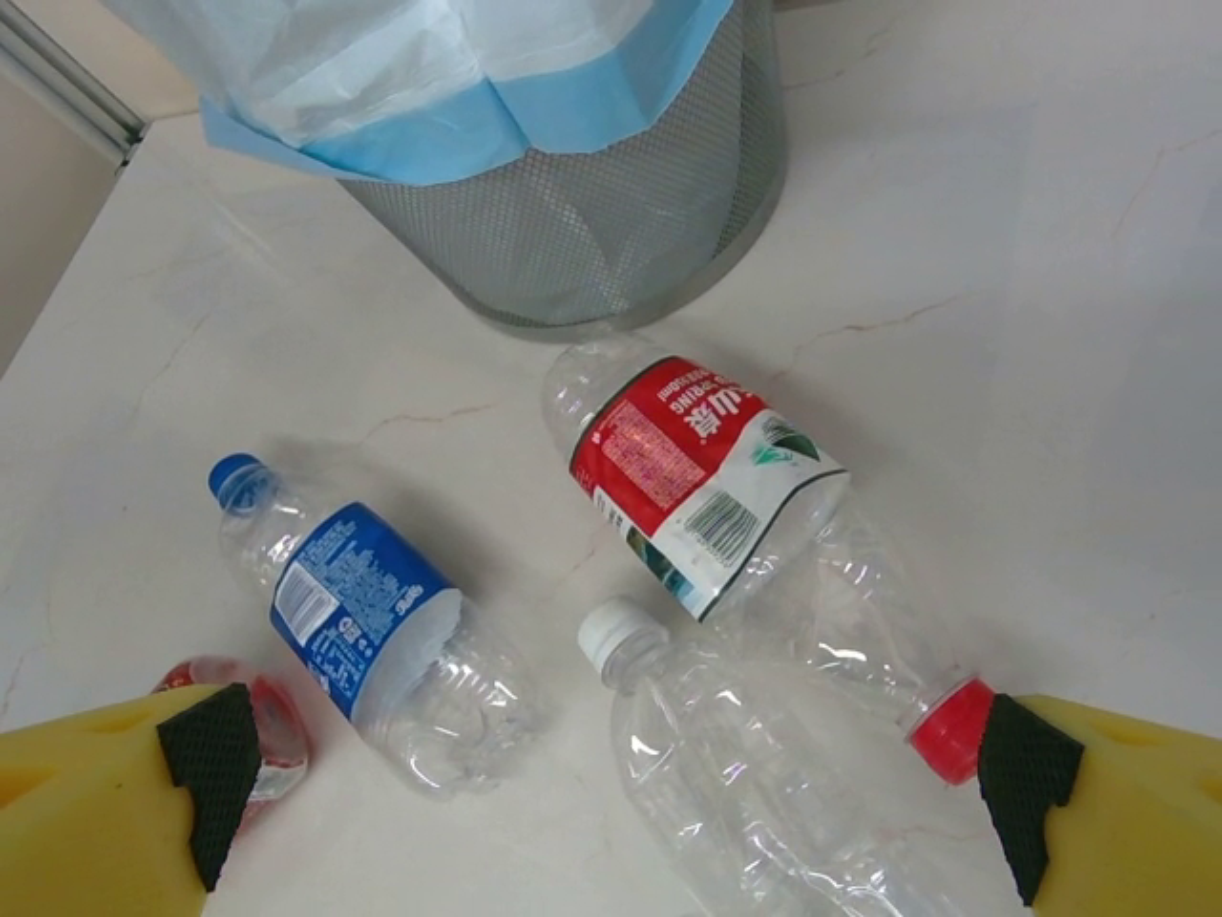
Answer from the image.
With respect to the picture, does the blue cap located at <235, 463> head down or up to reach the red cap located at <948, 736>?
(A) up
(B) down

B

depth check: moving the red cap located at <948, 736> to the blue cap located at <235, 463>, does it go closer to the camera or farther from it?
(A) closer
(B) farther

B

From what you can see, is the red label located at <669, 430> too wide to fit between fingers opened to 3 centimeters?
(A) Yes
(B) No

A

Determine whether the red label located at <669, 430> is down or up from the red cap located at <948, 736> in the image.
(A) up
(B) down

A

In the wrist camera image, which vertical direction is the white cap located at <617, 619> from the red label located at <669, 430>? Pick down or up.
(A) up
(B) down

B

Left or right: in which direction does the red cap located at <948, 736> need to move to be horizontally centred, with the camera kept still?
(A) left
(B) right

A

For the red cap located at <948, 736>, the stationary target, which direction must the red label located at <669, 430> be moved horizontally in the image?
(A) right
(B) left

A

Pretend the robot grabs the white cap located at <617, 619> and brings it to the red cap located at <948, 736>. Does the gripper carry it left or right in the frame?
(A) left
(B) right

B

